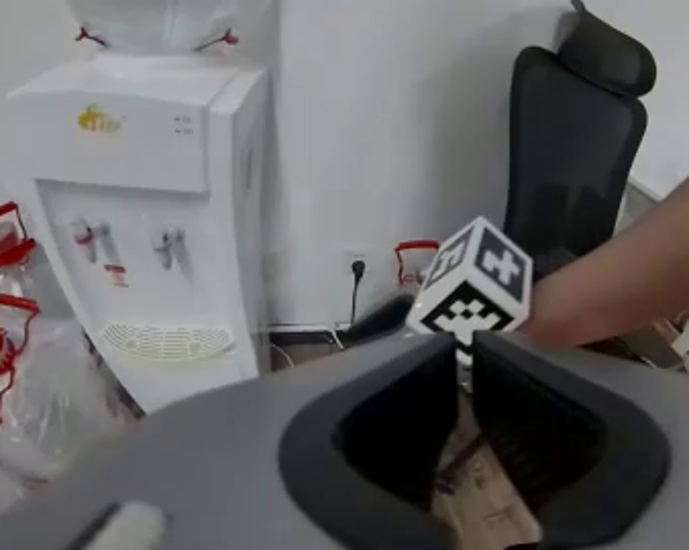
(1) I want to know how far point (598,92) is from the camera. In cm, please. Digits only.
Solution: 45.3
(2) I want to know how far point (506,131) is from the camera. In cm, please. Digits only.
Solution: 61.0
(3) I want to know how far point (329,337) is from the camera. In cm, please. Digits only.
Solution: 107.5
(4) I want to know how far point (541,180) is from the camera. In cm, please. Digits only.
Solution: 55.3
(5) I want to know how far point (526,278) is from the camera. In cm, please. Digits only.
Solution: 22.1
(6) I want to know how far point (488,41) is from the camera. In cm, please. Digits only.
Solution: 46.0
